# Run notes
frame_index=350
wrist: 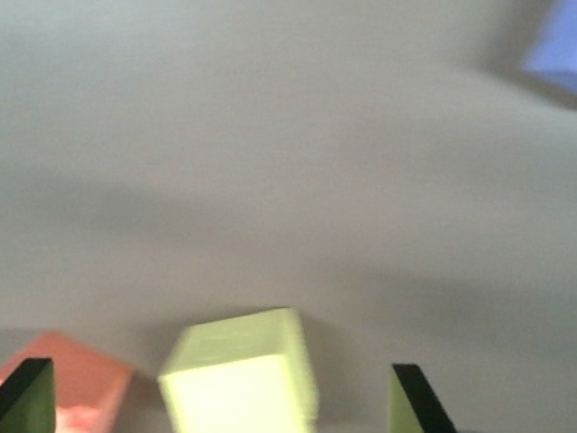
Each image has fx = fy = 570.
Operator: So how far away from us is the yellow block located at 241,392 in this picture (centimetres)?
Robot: 29.2 centimetres.
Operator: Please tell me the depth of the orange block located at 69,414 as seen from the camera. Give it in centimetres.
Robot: 30.2 centimetres.
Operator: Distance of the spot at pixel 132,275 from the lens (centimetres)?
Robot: 34.4 centimetres.
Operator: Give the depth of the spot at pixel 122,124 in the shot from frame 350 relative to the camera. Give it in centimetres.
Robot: 32.2 centimetres.
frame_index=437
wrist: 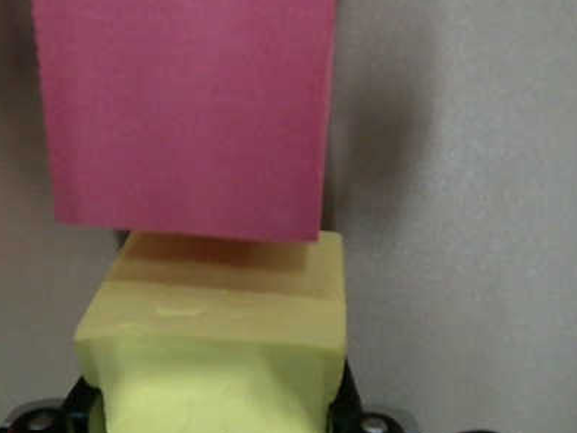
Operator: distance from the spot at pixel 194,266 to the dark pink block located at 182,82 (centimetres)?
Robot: 5.5 centimetres.
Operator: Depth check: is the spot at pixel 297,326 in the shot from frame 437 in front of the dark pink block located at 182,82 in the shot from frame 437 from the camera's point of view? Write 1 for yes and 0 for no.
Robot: 0
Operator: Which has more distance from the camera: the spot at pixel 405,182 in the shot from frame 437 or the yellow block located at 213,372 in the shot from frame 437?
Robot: The spot at pixel 405,182 in the shot from frame 437.
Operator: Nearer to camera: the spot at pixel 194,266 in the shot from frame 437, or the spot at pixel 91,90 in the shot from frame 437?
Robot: The spot at pixel 91,90 in the shot from frame 437.
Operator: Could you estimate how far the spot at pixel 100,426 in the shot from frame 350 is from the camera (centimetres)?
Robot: 34.2 centimetres.
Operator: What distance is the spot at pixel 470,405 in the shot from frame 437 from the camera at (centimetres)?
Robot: 20.6 centimetres.
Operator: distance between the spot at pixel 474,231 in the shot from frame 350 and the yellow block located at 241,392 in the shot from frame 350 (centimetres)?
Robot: 15.4 centimetres.
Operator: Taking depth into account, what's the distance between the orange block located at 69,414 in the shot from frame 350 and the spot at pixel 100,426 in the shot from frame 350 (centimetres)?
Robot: 4.5 centimetres.
